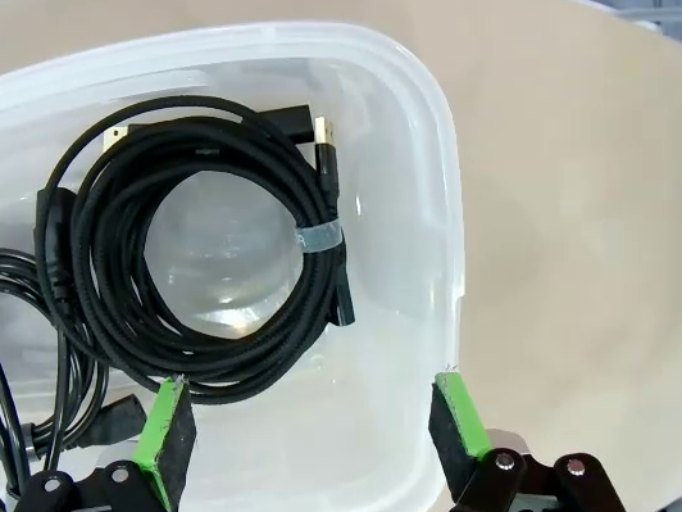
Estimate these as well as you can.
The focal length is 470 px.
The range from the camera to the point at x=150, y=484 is 9.5 centimetres.
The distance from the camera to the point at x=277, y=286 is 25.3 centimetres.
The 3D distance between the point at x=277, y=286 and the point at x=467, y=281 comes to 12.2 centimetres.
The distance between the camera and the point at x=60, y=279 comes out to 18.6 centimetres.
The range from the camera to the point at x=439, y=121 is 13.1 centimetres.
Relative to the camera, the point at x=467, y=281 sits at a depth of 29.1 centimetres.
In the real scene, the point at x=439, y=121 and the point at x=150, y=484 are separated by 12.5 centimetres, point to point.
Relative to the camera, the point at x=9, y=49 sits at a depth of 18.4 centimetres.
